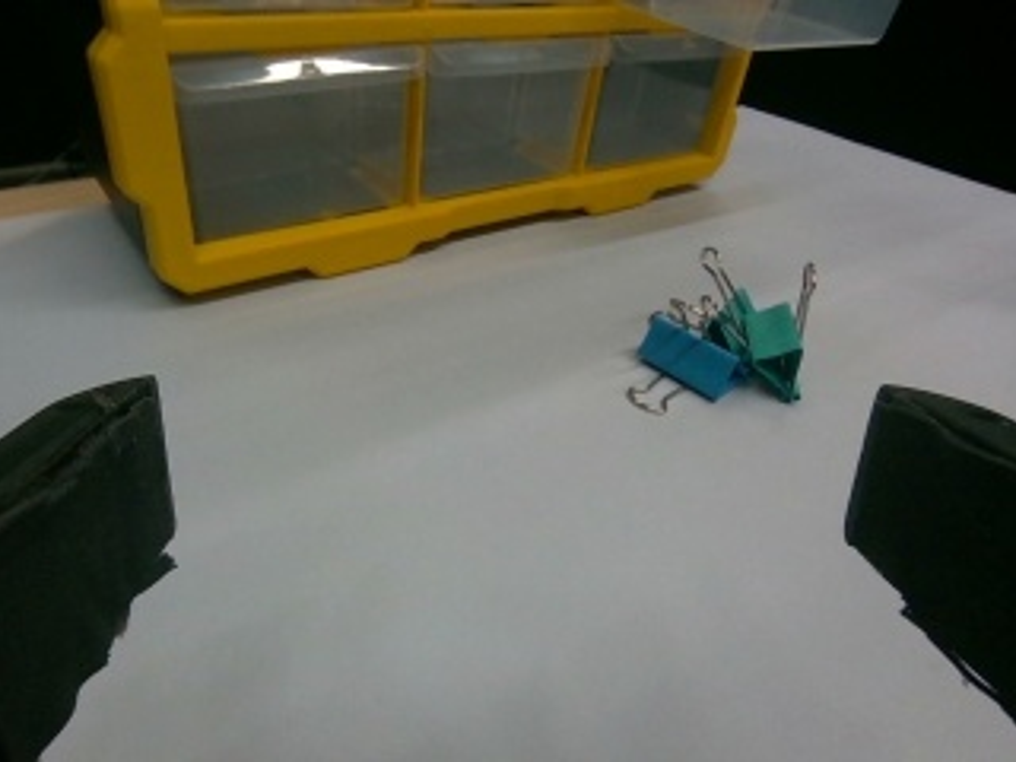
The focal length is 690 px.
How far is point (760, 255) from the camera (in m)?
0.421
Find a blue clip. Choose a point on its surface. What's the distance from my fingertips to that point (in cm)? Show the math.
Where the fingertips would meet: pixel (503, 427), depth ≈ 11.4 cm
Blue clip: pixel (703, 366), depth ≈ 29.8 cm
Ahead = object depth - fingertip depth = 29.8 - 11.4 = 18.4 cm
Right of the fingertips ≈ 10.2 cm
Down from the fingertips ≈ -1.4 cm
Total distance = √(ahead² + right² + down²) = √(18.4² + 10.2² + (-1.4)²) = 21.1 cm
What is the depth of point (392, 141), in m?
0.347
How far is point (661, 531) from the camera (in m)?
0.240
